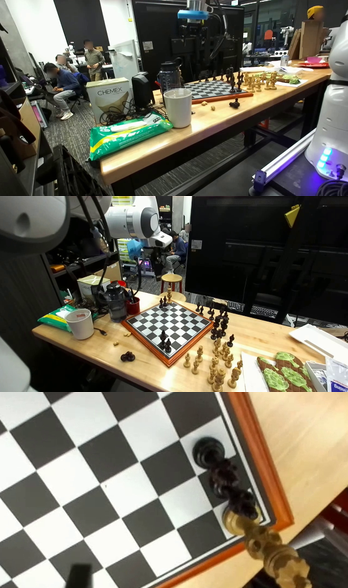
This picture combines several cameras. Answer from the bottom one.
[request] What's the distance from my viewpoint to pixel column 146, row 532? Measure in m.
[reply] 0.434
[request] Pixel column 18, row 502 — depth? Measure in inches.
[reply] 15.3
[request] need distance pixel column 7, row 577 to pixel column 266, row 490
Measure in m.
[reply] 0.262
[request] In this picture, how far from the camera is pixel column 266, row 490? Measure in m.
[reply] 0.455
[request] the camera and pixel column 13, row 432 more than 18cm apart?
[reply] Yes.
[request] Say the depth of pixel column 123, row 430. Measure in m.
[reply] 0.389
